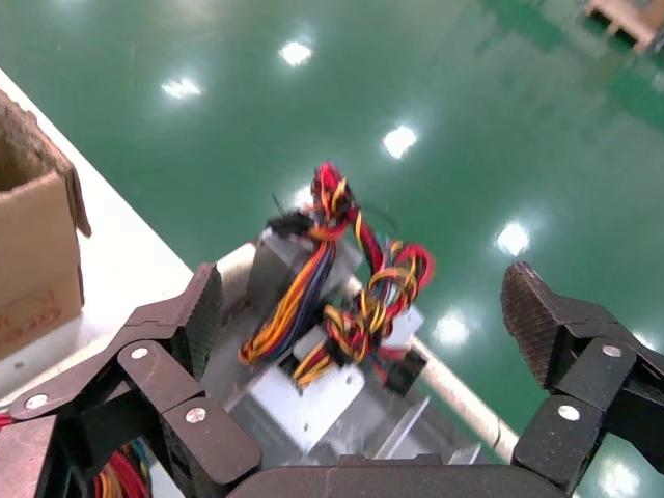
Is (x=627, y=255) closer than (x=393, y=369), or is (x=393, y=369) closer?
(x=393, y=369)

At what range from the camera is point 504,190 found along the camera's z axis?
2302 millimetres

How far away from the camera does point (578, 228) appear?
2326 mm

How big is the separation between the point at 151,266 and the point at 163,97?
1.392 m

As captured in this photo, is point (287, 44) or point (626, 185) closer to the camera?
point (287, 44)

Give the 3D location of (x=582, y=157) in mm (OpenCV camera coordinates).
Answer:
(1533, -562, 2760)

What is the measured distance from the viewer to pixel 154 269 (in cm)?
67.5

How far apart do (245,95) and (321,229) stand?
1.780 metres

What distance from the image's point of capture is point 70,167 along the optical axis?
1.344 ft

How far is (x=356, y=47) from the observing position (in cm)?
255.9

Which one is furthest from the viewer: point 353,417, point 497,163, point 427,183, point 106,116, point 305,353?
point 497,163

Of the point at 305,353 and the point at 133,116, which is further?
the point at 133,116

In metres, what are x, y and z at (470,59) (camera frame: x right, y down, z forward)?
(0.906, -1.239, 2.962)

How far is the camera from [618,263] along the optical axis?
89.45 inches

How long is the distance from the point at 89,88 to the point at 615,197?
108.18 inches

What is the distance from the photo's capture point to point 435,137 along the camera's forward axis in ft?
7.719

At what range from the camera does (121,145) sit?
164.2 cm

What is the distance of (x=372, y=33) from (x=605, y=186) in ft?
5.391

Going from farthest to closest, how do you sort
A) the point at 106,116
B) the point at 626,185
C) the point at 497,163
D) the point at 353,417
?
1. the point at 626,185
2. the point at 497,163
3. the point at 106,116
4. the point at 353,417

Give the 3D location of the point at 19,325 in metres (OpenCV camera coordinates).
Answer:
(-0.355, 0.087, 0.507)

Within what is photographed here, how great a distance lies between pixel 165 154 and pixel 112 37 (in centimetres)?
66.8

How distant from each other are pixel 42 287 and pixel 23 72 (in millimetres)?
1591

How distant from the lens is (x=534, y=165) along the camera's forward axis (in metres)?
2.526
